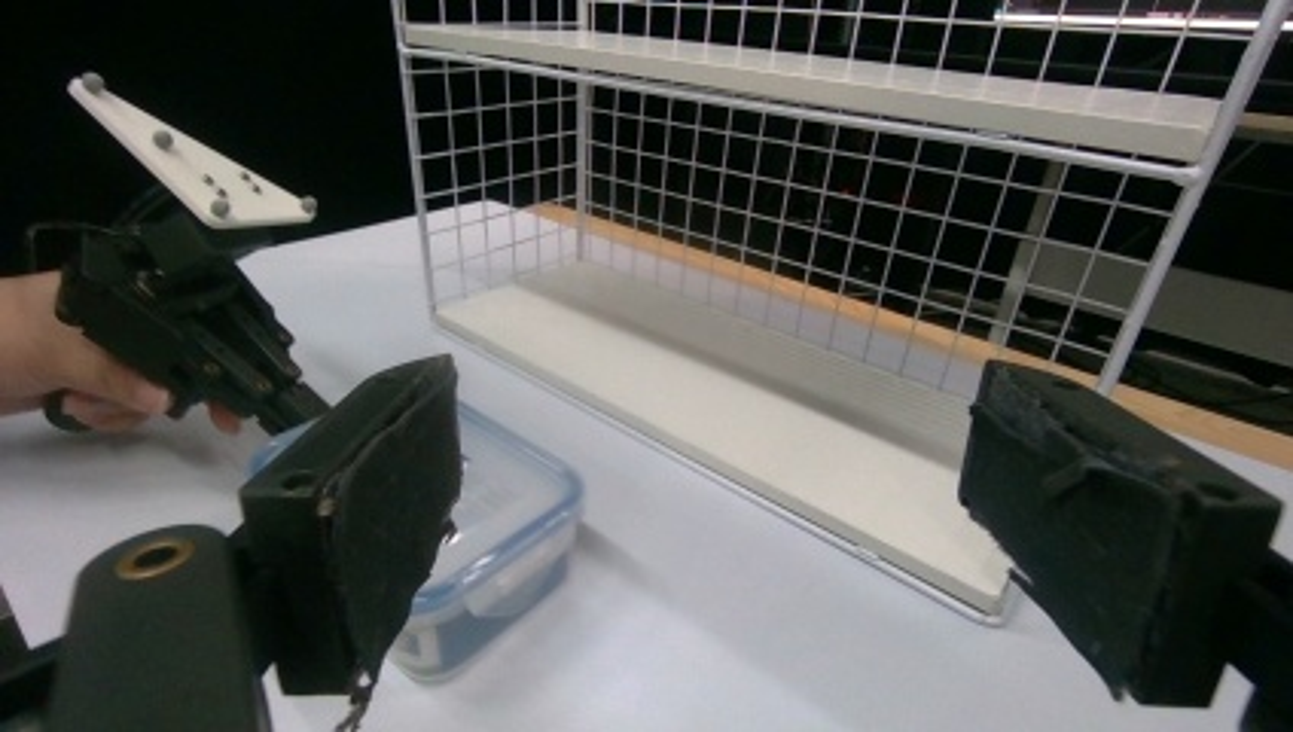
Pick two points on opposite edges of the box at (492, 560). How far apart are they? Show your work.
Real size: about 8.9 cm
Endpoints: (464, 665), (525, 441)
Size in pixels = sqrt((525 - 464)^2 + (665 - 441)^2) = 232 px
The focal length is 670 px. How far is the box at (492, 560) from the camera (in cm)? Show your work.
Depth = focal length * real size / size in pixels = 670 * 8.9 / 232 = 25.7 cm
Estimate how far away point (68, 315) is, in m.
0.274
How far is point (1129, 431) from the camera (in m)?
0.074
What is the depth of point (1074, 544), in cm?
7.5
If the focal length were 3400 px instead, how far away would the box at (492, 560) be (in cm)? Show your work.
Depth = focal length * real size / size in pixels = 3400 * 8.9 / 232 = 130.4 cm
